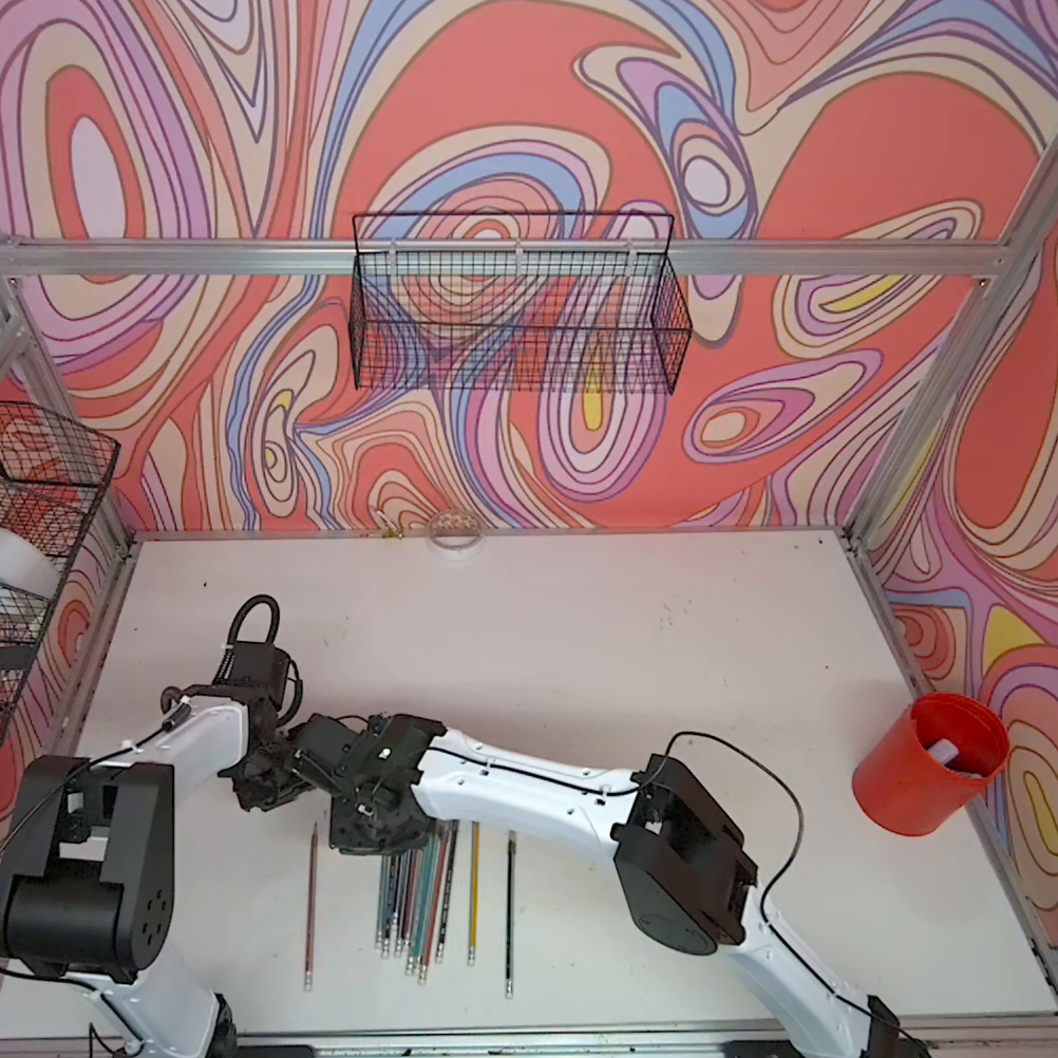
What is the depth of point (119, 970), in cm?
47.9
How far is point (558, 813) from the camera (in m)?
0.57
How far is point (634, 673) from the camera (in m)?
1.07
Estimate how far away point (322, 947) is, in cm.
83.7
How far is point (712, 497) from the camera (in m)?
1.23
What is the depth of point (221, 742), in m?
0.65
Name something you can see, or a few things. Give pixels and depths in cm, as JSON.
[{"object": "white tape roll", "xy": [1, 553], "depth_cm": 75.9}, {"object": "black pencil", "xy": [511, 853], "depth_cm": 89.6}]
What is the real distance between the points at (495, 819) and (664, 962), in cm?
35.6
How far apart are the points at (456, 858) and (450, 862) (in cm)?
0.9
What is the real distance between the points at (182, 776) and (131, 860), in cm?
9.8
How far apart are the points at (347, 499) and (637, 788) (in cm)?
78.9
